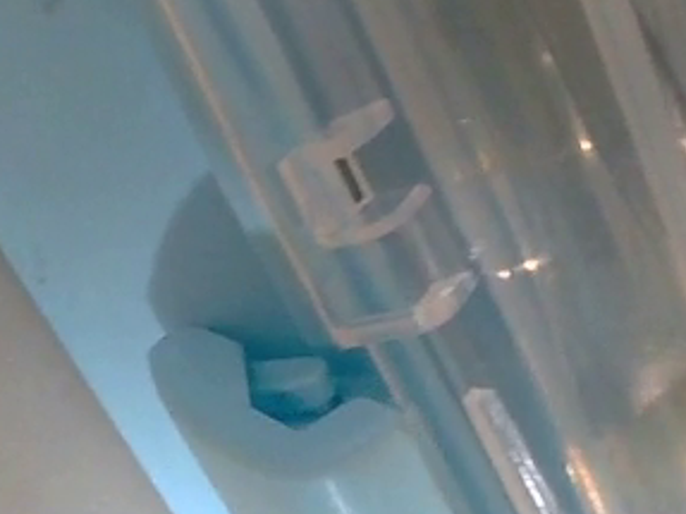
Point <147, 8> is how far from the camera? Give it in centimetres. It's 8.2 cm away.
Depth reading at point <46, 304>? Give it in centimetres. About 13.6 cm from the camera.
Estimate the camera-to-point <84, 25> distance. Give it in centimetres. 10.0 cm or so.
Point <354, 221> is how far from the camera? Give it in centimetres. I'd say 8.7 cm.
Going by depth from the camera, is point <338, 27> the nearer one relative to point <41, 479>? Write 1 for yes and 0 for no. 1
